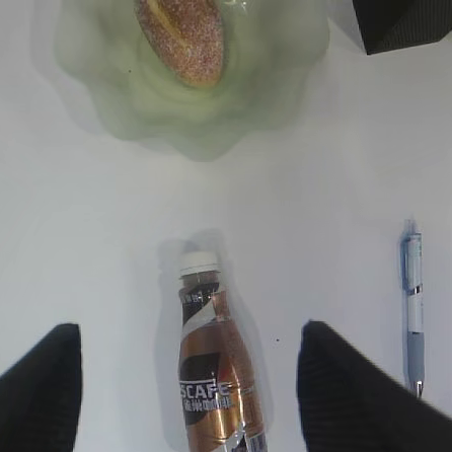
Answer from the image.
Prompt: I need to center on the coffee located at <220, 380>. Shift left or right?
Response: Right.

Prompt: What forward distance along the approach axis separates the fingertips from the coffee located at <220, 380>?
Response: 19.6 cm.

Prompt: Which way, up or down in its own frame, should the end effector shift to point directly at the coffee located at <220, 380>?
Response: Down.

